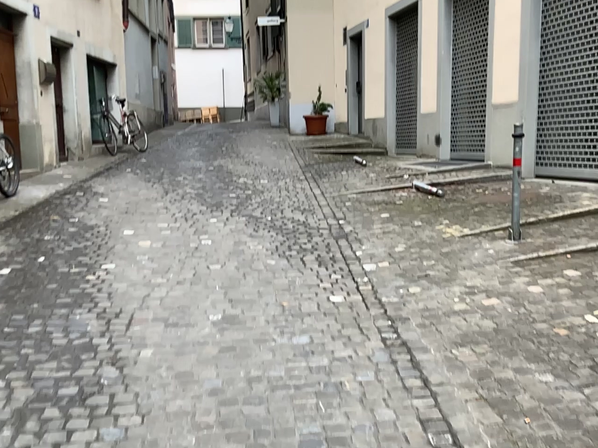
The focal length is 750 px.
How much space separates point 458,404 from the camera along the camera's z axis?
3.01 m

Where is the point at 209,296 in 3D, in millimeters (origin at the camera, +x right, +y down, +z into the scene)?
(-540, 438, 4514)

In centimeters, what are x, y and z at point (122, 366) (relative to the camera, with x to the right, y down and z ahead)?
(-82, 66, 343)

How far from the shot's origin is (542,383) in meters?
3.18

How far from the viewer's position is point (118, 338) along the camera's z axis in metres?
3.80

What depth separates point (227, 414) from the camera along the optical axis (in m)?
2.94

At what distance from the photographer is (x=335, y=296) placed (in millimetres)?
4483

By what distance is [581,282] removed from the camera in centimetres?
455

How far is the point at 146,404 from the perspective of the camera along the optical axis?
3036 mm

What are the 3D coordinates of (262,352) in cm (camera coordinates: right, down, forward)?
(-18, 62, 359)

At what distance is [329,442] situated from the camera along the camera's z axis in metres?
2.71

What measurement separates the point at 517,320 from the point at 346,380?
1.20 m

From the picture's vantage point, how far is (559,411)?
292cm
